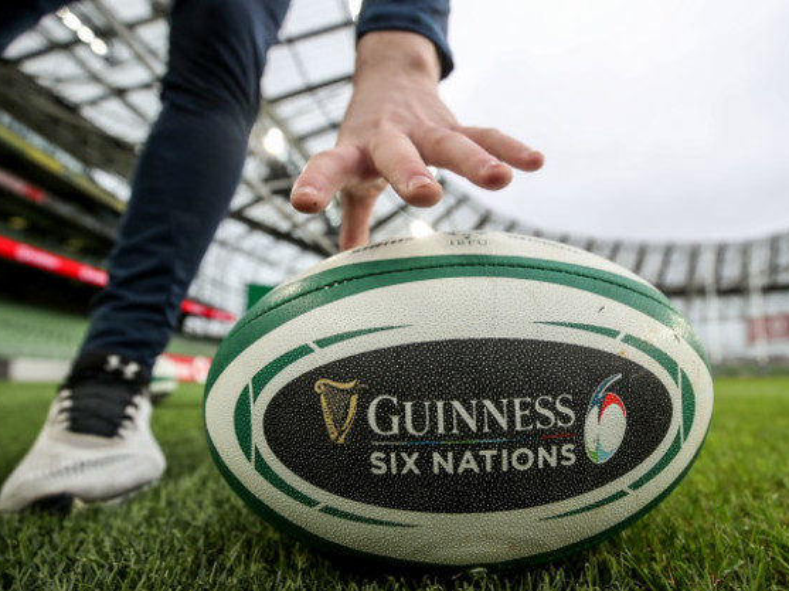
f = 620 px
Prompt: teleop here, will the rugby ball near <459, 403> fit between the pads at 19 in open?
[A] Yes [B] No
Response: A

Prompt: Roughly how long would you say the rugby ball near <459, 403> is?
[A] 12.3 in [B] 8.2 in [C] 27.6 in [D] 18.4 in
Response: A

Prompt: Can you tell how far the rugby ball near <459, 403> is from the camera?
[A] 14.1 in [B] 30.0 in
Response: A

